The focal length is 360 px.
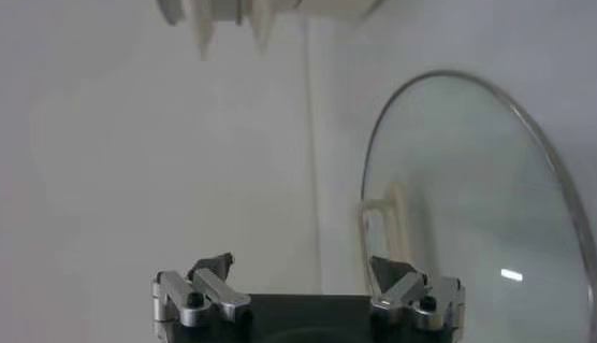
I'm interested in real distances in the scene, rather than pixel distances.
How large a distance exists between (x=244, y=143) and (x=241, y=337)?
529mm

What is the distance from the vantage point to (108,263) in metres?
0.587

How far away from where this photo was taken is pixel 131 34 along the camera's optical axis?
61.5 centimetres

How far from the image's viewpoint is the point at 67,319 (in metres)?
0.567

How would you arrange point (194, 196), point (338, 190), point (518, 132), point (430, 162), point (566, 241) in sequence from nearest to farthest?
point (566, 241) < point (518, 132) < point (430, 162) < point (338, 190) < point (194, 196)

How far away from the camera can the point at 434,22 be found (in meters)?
0.285

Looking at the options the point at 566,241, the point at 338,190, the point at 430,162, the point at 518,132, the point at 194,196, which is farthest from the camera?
the point at 194,196

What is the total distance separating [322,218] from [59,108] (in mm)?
489

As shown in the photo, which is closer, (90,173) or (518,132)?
(518,132)

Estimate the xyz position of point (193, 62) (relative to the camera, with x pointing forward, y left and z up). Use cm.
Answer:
(63.8, 19.0, 19.6)

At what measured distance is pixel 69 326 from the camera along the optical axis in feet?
1.863

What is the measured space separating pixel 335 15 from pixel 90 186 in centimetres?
49.1

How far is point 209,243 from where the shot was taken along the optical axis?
629 mm

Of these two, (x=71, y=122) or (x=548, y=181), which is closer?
(x=548, y=181)

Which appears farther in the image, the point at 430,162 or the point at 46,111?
the point at 46,111

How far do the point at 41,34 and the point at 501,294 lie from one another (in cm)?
73.4

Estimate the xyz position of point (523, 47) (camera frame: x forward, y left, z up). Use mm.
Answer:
(214, -133, 73)

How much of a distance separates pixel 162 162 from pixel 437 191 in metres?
0.475

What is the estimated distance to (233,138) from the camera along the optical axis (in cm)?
64.7

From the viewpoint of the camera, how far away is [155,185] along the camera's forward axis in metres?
0.610

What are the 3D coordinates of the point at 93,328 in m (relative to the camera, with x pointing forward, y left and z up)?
(0.577, 0.346, -0.265)

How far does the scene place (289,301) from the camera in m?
0.165

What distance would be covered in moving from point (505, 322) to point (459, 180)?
0.343 ft
